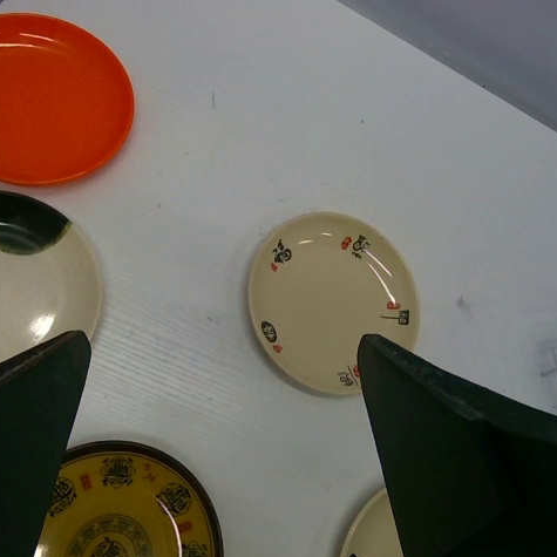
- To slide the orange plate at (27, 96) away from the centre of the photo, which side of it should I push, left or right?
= right
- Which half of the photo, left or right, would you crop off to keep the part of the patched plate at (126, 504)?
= right
